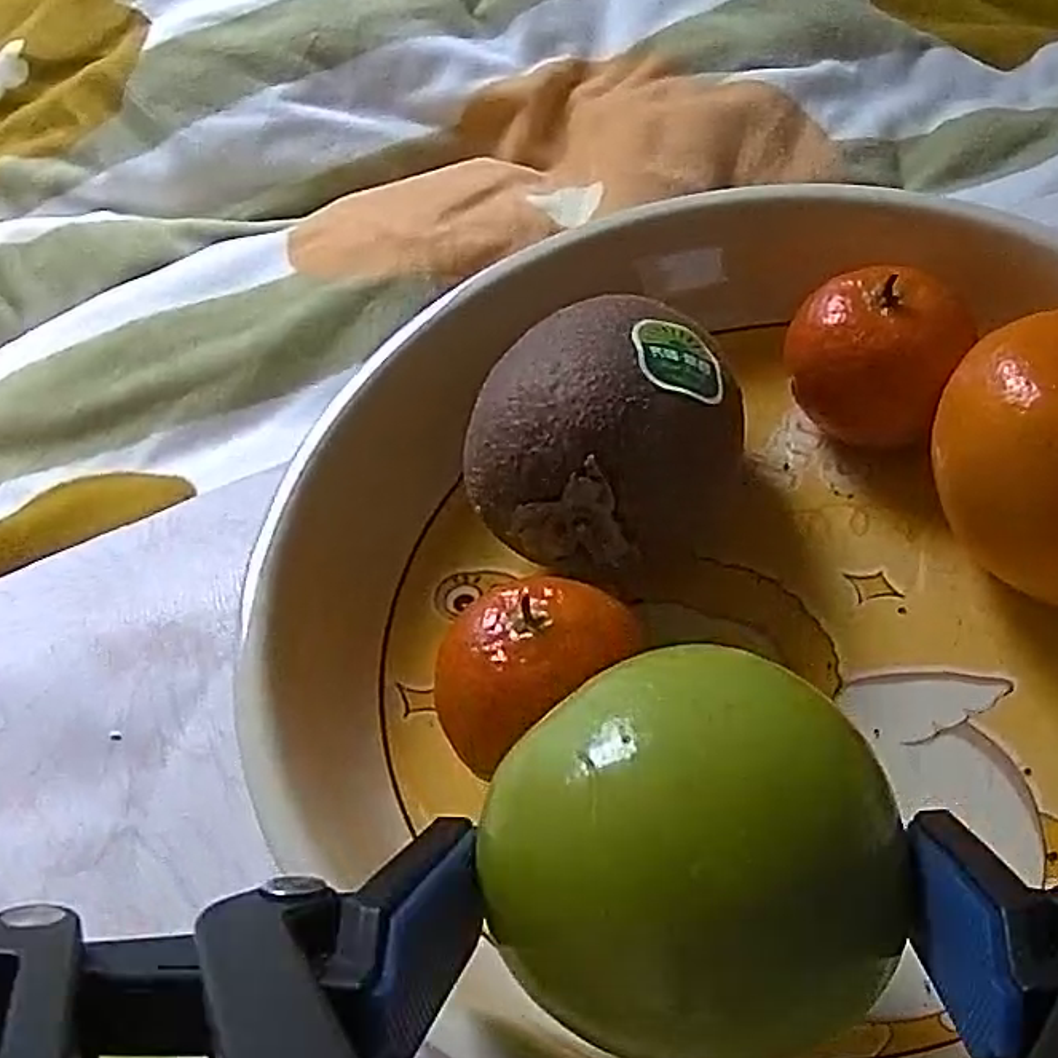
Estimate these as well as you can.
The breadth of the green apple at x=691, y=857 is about 48 millimetres.
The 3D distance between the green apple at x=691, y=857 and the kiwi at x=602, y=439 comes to 95 millimetres.
